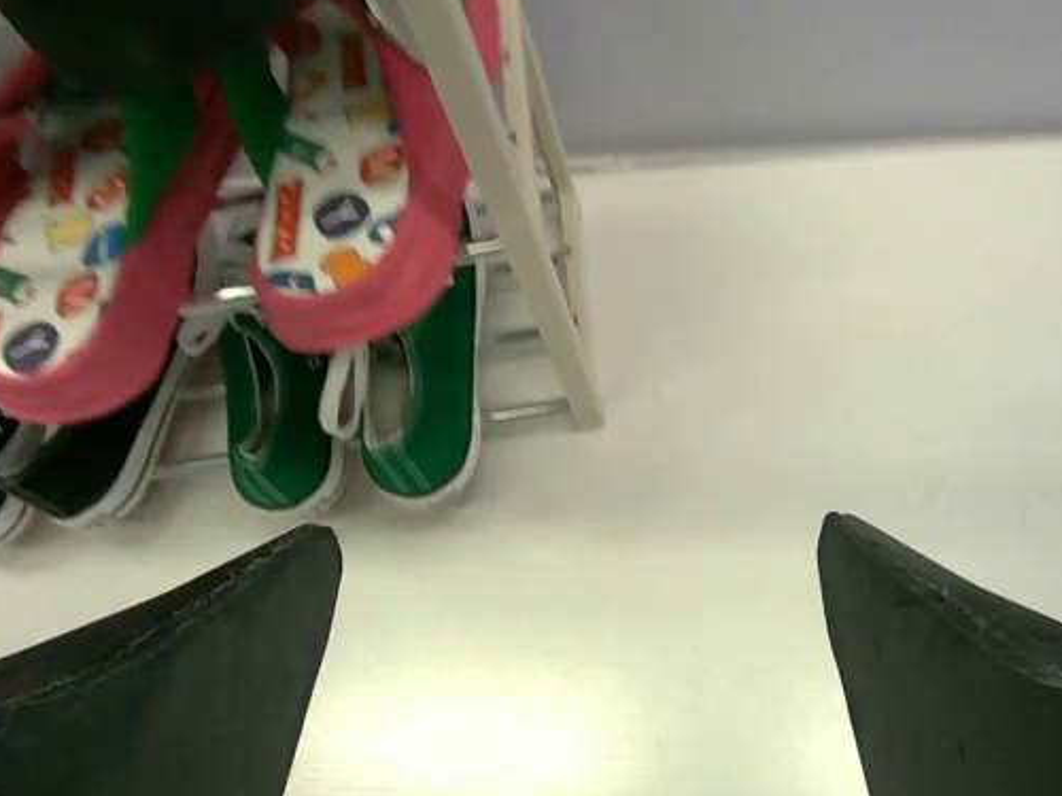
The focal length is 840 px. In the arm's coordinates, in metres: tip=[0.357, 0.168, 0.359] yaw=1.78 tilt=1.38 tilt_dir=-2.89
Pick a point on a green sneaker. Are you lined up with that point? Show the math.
Green sneaker: pixel (423, 419)
Going straight down, the gripper lands at: (715, 768)
Offset right in the image ≈ -0.142 m
Offset up in the image ≈ 0.173 m
Image right, in the arm's axes = (cos(yaw), sin(yaw)) = (cos(1.78), sin(1.78)) = (-0.208, 0.978)
Image up, in the arm's axes = (-sin(yaw), cos(yaw)) = (-0.978, -0.208)
Move = offset right × image right + offset up × image up = -0.142 × (-0.208, 0.978) + 0.173 × (-0.978, -0.208) = (-0.140, -0.175) m
New position = tip + move = (0.357, 0.168) + (-0.140, -0.175) = (0.217, -0.007) m
Distance to move = √((-0.140)² + (-0.175)²) = 0.224 m
Lined up (within 0.02 m)? 0.224 ≥ 0.02, so no
